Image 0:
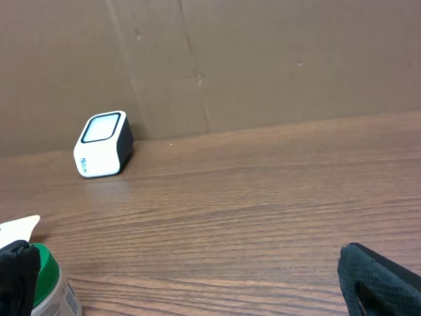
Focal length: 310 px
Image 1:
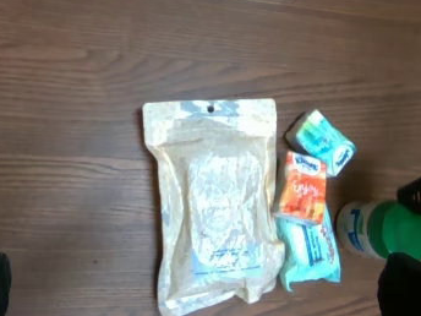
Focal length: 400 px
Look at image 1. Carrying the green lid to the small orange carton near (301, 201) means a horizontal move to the left in the frame.
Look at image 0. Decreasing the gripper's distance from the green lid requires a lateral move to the left.
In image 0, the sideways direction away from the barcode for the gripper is right.
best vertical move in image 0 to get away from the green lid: up
